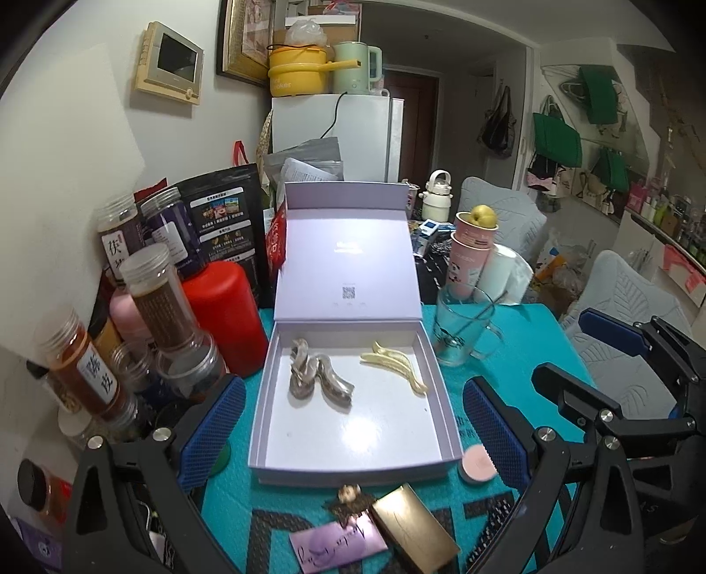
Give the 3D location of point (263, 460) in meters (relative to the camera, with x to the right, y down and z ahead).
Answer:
(-0.102, 0.187, 0.261)

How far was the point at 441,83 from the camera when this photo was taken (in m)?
2.72

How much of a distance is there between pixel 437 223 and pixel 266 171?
488mm

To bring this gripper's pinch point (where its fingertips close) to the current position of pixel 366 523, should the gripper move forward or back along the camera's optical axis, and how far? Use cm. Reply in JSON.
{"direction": "forward", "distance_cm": 7.4}

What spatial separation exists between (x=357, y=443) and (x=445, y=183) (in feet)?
2.79

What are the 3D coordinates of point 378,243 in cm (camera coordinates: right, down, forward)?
(4.6, -9.3, 45.4)

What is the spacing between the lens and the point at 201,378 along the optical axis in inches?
10.20

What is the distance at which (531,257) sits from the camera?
1.90 metres

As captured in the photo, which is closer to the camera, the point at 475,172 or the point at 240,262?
the point at 240,262

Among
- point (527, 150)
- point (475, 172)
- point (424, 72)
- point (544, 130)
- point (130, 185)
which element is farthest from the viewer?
point (424, 72)

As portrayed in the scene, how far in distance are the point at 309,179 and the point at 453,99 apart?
3321 millimetres

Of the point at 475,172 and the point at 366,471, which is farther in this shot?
the point at 475,172

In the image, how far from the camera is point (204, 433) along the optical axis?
73 millimetres

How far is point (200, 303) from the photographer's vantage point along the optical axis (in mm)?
285

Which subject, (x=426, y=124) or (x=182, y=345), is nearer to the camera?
(x=182, y=345)

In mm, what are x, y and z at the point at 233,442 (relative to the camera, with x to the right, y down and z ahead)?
(-150, 181, 285)

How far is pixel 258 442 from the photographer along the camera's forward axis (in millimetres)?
258

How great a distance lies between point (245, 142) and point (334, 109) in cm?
35.3

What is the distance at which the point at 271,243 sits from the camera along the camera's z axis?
0.46m

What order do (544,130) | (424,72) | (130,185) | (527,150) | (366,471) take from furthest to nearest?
(424,72) → (527,150) → (544,130) → (130,185) → (366,471)

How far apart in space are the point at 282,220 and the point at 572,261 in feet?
7.06

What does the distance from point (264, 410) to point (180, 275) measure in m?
0.20

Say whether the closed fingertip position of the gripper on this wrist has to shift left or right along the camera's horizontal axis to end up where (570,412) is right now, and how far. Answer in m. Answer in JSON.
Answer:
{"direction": "right", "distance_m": 0.099}

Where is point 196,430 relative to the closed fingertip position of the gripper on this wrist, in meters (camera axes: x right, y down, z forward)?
(-0.050, 0.008, -0.060)

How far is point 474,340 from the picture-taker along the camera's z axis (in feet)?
1.20

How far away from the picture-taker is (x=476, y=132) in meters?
2.21

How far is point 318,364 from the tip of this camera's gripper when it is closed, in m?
0.24
